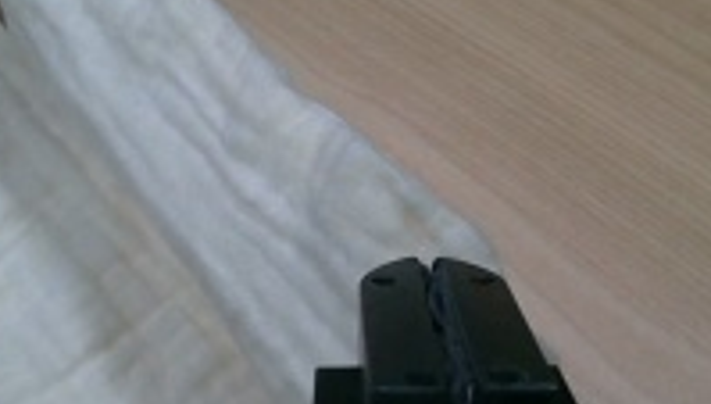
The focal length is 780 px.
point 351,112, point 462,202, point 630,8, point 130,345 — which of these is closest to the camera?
point 130,345

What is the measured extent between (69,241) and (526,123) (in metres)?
0.134

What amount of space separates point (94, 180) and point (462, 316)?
163 millimetres

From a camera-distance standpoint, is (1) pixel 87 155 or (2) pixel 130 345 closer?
(2) pixel 130 345

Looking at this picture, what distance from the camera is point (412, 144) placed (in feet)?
0.745

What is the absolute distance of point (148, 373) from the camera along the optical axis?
0.606 feet

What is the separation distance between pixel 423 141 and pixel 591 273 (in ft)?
0.204

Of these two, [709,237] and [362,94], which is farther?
[362,94]

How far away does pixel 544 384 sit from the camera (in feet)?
0.246

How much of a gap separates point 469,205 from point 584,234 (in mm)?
31

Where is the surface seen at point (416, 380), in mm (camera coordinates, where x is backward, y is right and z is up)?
(-78, 6, -18)

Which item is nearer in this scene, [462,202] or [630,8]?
[462,202]

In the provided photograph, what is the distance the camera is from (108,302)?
0.198 meters

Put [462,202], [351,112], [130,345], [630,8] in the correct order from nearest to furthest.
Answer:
[130,345]
[462,202]
[351,112]
[630,8]

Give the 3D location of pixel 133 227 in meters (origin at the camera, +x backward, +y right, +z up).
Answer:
(-0.213, -0.060, -0.007)

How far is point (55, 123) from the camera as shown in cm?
24.0

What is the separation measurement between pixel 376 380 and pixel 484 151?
0.155 metres

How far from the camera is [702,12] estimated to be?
258 millimetres

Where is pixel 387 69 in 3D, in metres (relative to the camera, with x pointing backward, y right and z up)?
(-0.248, 0.010, 0.041)

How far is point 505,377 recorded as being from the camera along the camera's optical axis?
76 millimetres

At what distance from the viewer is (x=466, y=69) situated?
246 millimetres

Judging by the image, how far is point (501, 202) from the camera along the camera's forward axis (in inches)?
8.41

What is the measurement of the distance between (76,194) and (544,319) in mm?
133
